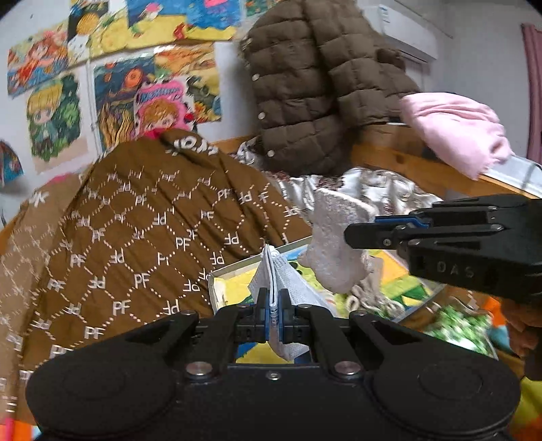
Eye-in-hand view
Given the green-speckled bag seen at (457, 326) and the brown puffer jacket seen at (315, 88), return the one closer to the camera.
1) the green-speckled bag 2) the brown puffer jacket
1)
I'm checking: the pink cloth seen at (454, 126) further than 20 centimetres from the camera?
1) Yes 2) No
1)
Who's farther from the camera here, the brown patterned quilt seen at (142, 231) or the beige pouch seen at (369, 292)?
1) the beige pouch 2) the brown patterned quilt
2)
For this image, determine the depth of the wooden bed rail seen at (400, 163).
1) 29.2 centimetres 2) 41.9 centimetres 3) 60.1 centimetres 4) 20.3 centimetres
3)
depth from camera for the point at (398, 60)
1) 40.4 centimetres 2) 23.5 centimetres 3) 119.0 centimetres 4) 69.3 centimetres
4)
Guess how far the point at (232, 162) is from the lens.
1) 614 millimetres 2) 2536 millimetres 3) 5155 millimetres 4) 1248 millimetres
1)
